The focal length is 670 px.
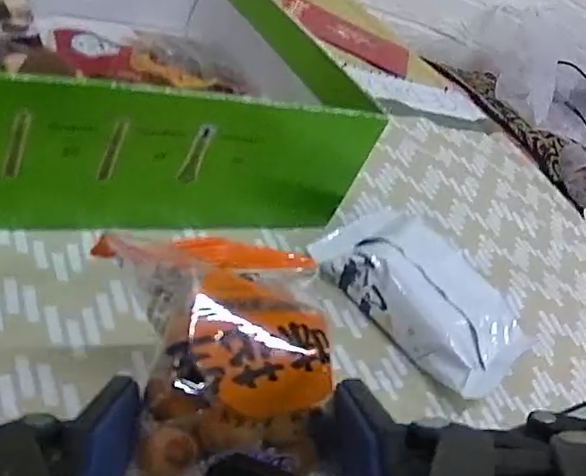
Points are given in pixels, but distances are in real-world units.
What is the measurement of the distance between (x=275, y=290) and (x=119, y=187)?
11.5 centimetres

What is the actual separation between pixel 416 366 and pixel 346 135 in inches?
4.20

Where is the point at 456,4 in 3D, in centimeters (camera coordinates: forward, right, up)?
(100.4, 26.6, 37.3)

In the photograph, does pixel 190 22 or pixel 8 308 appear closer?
pixel 8 308

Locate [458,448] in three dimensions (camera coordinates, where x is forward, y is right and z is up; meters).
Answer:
(0.093, 0.025, -0.031)

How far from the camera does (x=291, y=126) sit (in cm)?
27.3

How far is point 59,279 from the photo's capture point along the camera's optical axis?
9.23 inches

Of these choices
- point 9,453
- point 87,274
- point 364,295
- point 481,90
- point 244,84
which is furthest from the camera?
point 481,90

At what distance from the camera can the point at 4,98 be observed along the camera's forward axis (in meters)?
0.199

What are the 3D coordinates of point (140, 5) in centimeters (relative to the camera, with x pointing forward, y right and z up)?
(41.9, -10.1, 15.6)

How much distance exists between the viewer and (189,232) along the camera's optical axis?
288 millimetres

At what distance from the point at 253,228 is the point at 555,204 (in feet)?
1.033

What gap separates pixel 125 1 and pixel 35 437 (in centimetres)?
37.6

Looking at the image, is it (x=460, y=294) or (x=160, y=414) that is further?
(x=460, y=294)

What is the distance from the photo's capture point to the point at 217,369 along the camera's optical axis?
14.2cm

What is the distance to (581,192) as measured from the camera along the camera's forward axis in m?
0.849

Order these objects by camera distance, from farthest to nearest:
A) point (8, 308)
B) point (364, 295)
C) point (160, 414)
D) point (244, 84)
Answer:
point (244, 84) > point (364, 295) > point (8, 308) > point (160, 414)

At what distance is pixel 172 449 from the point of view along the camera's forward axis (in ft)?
0.449

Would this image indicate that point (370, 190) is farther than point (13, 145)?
Yes

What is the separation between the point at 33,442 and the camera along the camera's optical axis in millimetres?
90

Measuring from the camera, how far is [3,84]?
19.5 centimetres

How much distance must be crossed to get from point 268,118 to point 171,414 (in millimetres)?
152

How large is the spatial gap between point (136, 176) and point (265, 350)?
0.129 meters
